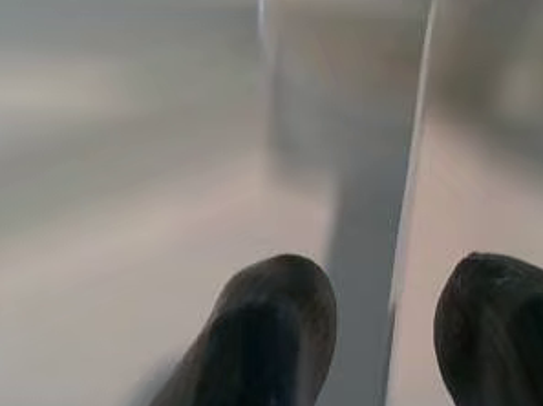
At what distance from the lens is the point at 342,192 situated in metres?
0.160

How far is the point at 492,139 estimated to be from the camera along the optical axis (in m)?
0.169

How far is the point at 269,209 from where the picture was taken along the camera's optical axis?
155 mm

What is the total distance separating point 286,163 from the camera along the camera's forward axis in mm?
161

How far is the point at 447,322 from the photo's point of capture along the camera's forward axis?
0.093 m

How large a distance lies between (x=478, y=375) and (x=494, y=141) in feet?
0.319

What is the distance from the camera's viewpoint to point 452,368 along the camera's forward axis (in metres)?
0.092

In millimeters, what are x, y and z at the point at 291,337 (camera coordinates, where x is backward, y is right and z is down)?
(-74, 2, 14)

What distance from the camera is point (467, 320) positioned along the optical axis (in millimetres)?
85

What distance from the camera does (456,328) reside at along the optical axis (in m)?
0.089

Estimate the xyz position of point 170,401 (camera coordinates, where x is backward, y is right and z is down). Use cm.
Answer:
(-6.8, -0.9, 1.8)

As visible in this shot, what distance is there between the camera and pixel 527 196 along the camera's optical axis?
16.1 cm

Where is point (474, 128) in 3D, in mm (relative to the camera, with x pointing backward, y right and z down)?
(-170, 47, -17)
